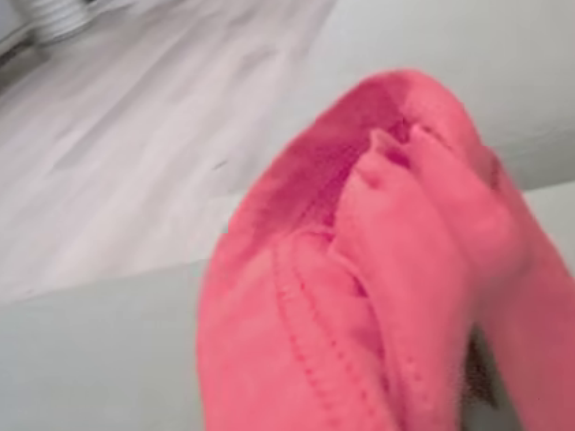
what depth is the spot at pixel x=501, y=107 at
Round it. 51 cm.
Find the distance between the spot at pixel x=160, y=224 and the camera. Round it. 138 cm.
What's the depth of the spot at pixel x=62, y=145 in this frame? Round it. 204 cm.
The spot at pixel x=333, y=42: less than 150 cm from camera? Yes.
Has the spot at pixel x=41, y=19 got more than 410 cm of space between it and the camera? No.
